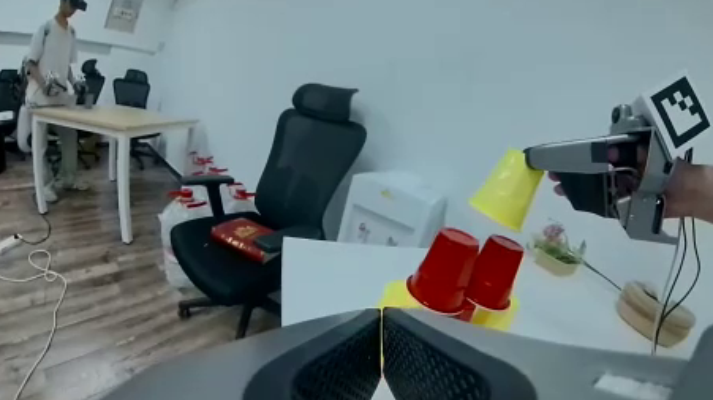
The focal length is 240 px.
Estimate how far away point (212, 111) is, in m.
1.813
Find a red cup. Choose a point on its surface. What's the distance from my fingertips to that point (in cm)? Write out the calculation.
Where the fingertips would meet: pixel (398, 295), depth ≈ 11.0 cm
Red cup: pixel (438, 285), depth ≈ 24.6 cm
Forward = object depth − fingertip depth = 24.6 − 11.0 = 13.6 cm
Right of the fingertips ≈ 5.3 cm
Down from the fingertips ≈ 5.5 cm
Straight-line distance = √(forward² + right² + down²) = √(13.6² + 5.3² + 5.5²) = 15.6 cm
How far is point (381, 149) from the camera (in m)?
1.121
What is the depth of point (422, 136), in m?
1.030
